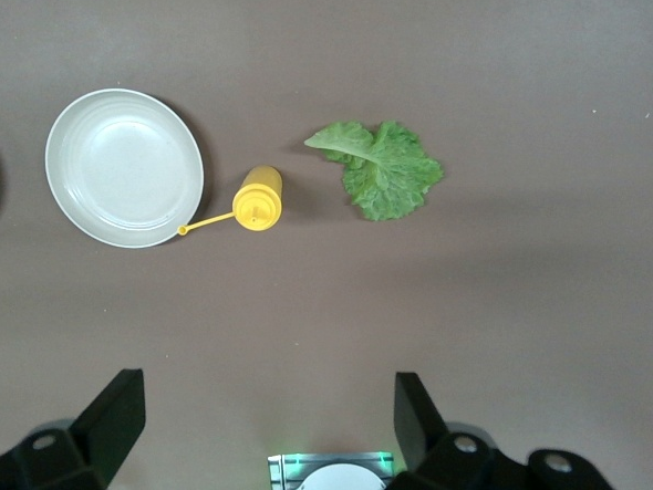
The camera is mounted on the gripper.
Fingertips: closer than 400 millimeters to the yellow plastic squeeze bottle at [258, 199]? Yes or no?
yes
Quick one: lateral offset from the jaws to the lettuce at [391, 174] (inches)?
right 4.9 inches
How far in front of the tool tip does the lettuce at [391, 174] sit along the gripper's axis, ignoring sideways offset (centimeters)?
37.4 centimeters
